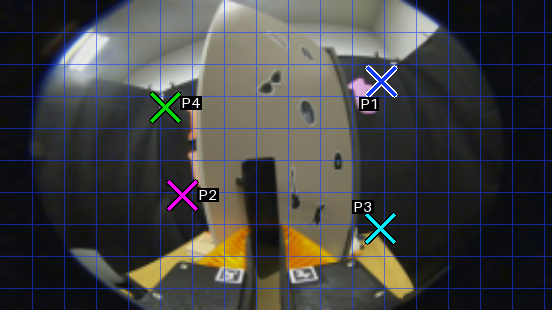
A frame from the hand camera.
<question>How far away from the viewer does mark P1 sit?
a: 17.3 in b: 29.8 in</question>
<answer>b: 29.8 in</answer>
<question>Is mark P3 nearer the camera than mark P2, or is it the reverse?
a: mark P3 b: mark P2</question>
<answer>a: mark P3</answer>
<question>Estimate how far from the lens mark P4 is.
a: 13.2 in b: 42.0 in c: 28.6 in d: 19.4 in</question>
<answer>b: 42.0 in</answer>
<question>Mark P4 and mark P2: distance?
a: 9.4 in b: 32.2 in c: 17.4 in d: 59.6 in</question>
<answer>b: 32.2 in</answer>
